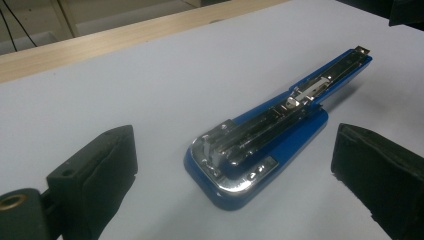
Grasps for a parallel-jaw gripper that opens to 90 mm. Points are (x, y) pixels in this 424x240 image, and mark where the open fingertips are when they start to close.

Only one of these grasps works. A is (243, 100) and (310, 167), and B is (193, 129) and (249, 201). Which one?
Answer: A

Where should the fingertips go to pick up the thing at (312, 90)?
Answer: [[239, 105], [319, 146]]

